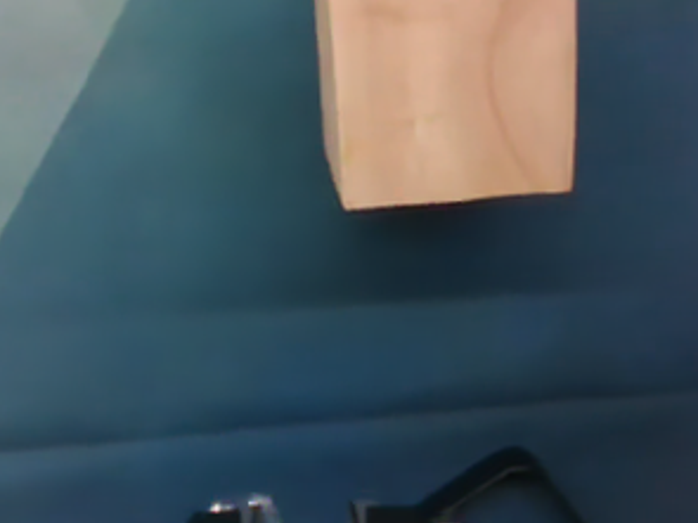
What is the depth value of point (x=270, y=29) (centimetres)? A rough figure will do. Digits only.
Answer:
31
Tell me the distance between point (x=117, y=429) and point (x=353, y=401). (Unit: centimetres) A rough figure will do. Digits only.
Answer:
8
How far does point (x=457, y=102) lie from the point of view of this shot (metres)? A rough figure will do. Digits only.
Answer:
0.26
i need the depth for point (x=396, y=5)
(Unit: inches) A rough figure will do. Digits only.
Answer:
10
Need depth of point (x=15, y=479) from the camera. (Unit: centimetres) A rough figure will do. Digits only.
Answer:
35
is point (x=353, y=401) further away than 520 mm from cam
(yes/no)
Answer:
no
